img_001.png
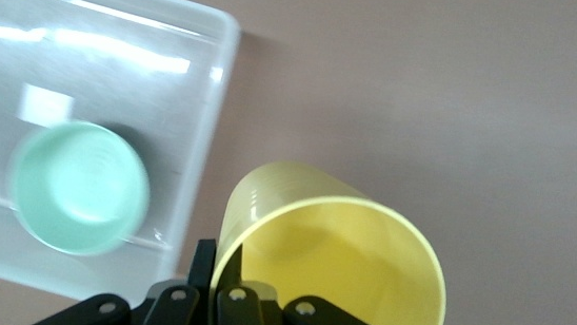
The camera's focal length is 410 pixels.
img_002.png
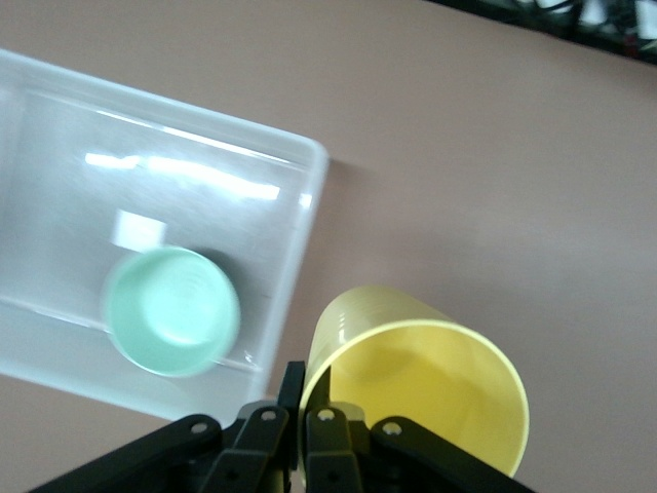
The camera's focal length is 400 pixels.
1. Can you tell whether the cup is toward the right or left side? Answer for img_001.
left
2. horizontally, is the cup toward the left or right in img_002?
left
